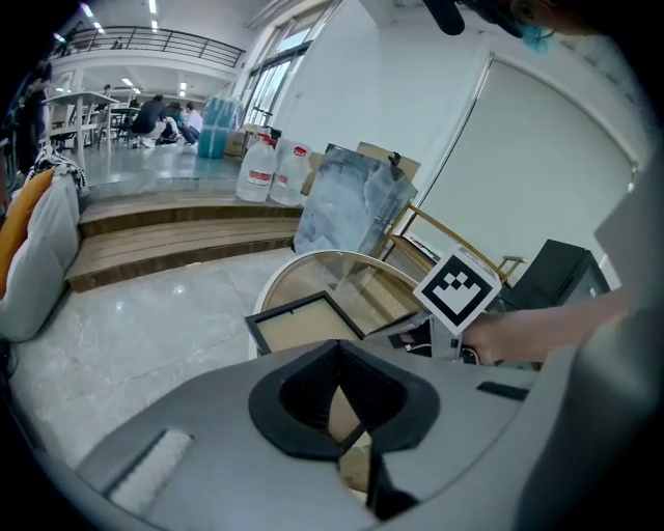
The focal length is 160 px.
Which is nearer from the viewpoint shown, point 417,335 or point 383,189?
point 417,335

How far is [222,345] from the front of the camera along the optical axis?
1.685ft

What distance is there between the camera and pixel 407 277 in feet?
1.89

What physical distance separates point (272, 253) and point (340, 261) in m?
0.75

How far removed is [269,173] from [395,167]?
1.01 m

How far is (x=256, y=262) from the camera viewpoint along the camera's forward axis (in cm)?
96.0

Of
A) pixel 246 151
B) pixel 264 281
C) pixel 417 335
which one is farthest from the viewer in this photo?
pixel 246 151

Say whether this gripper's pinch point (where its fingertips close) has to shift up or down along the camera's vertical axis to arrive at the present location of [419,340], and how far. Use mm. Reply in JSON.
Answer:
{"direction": "down", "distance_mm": 34}

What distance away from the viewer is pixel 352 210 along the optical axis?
0.84 meters

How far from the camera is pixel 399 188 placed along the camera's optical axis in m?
0.74

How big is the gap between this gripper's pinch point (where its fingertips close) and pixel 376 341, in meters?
0.12

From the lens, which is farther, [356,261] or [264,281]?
[264,281]

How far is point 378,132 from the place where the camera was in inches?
43.81

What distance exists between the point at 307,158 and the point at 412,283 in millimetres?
1447

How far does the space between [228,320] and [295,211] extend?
3.970 feet

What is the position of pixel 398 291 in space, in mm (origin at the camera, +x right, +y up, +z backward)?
(248, -96, -584)

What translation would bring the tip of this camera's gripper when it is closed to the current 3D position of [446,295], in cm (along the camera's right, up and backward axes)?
(10.0, 2.7, -2.3)

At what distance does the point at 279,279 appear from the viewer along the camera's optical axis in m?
0.31

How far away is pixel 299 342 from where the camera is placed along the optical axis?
199 millimetres

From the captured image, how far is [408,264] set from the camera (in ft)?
4.19

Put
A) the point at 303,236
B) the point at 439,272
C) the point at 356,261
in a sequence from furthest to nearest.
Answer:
the point at 303,236
the point at 356,261
the point at 439,272

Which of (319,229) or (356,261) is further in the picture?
(319,229)

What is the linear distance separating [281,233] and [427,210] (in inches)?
50.19

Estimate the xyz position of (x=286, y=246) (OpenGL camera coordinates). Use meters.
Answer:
(-0.389, 0.171, -1.227)

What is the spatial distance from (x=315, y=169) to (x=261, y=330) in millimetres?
1804

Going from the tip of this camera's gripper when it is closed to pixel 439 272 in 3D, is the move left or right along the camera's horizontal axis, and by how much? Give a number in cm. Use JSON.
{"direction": "right", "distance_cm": 9.6}

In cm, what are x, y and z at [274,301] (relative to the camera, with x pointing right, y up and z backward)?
(-11.6, -6.5, -28.5)
